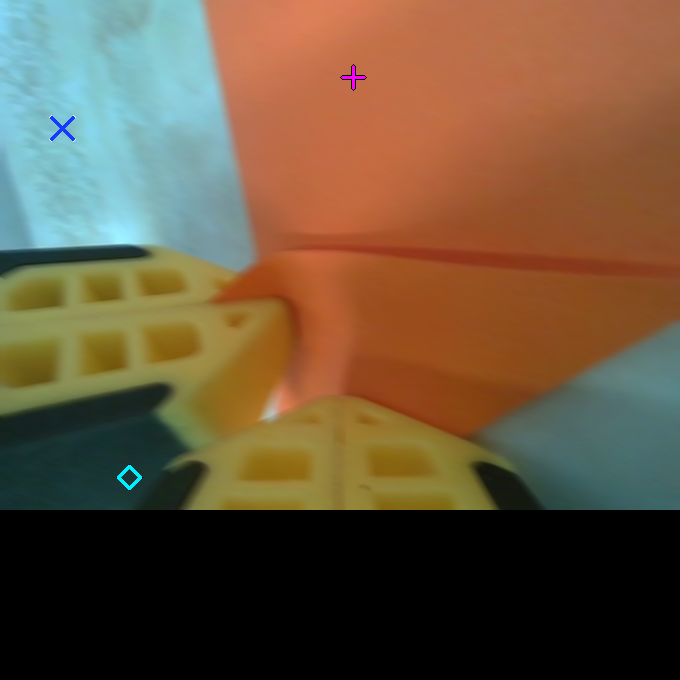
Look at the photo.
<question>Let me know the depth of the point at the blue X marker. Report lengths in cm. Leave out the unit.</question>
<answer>23.7</answer>
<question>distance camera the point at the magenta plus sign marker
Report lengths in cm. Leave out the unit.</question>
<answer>7.3</answer>
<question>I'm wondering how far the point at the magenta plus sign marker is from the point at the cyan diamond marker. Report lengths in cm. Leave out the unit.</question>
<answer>7.5</answer>
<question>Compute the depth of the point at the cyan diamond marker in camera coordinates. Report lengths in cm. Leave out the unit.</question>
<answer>6.4</answer>
